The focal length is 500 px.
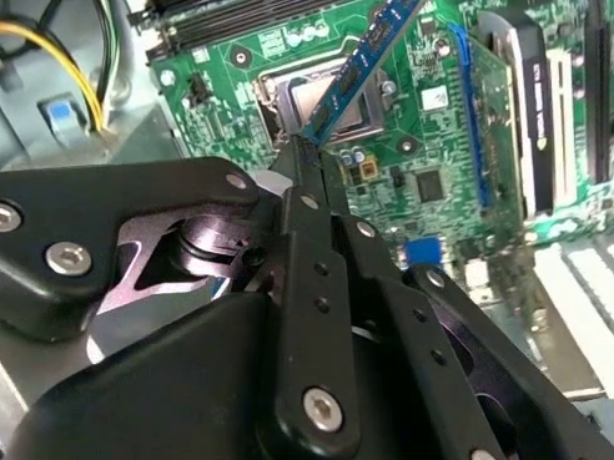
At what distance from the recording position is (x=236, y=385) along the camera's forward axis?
0.072 meters

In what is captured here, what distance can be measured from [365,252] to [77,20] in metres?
0.232

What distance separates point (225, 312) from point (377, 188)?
9.11 inches

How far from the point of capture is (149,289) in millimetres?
105

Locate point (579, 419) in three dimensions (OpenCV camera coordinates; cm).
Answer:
(5.2, 3.6, 10.0)

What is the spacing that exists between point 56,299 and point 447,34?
9.48 inches

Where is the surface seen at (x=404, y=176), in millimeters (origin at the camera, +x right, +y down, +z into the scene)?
(58, -32, 299)

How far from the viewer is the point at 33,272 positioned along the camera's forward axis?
66 millimetres

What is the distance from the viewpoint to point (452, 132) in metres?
0.283

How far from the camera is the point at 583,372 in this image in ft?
0.795

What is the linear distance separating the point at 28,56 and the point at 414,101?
0.225m

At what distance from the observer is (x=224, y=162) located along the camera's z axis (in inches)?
4.76

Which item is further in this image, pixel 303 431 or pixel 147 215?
pixel 147 215

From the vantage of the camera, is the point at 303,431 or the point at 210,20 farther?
the point at 210,20

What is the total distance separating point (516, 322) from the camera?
0.280m

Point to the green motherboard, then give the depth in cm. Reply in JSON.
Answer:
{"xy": [458, 167], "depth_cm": 29.5}

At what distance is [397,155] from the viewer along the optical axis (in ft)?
0.956
